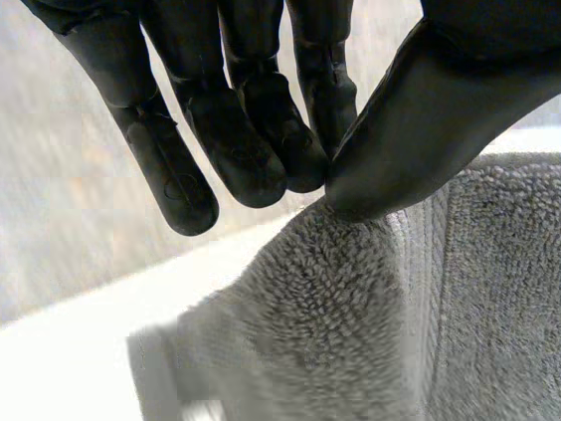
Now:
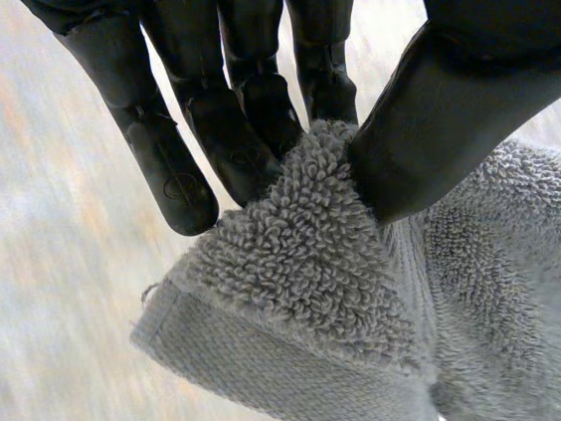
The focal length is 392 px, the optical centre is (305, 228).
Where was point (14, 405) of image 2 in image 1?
out of view
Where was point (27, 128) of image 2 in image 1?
out of view
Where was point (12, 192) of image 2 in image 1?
out of view
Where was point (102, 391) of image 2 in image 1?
[9, 133]
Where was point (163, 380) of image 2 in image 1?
[69, 135]
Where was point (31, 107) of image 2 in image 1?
out of view
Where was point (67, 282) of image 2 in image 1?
out of view
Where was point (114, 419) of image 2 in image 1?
[22, 159]
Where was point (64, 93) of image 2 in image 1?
out of view
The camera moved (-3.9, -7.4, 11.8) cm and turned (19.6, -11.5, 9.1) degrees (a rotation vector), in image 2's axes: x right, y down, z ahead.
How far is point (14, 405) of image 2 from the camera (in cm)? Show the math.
Match in image 1: out of view, so can't triangulate
Estimated depth ≈ 42.5 cm
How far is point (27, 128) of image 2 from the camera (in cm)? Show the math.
Match in image 1: out of view, so can't triangulate
Estimated depth ≈ 47.7 cm
